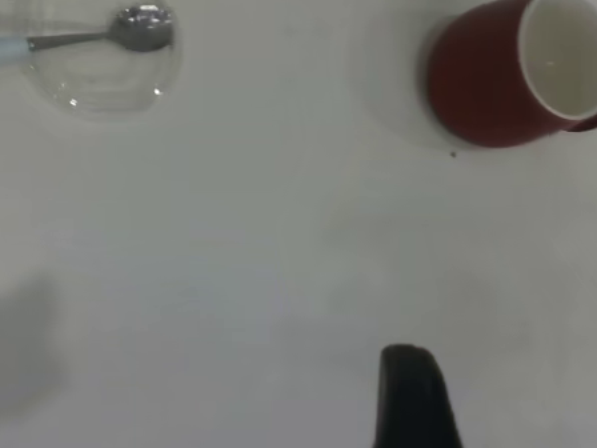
Question: Is the surface at 573,79 out past 110 centimeters from the camera?
Answer: nope

Question: Tell me how far into the scene the red cup sits, measured from the camera. [centimeters]
Answer: About 47.9 centimeters from the camera.

